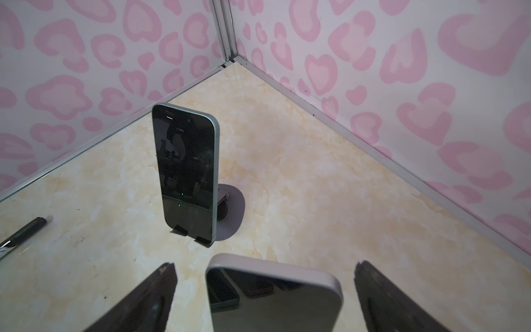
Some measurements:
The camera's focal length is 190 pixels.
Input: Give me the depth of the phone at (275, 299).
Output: 10 centimetres
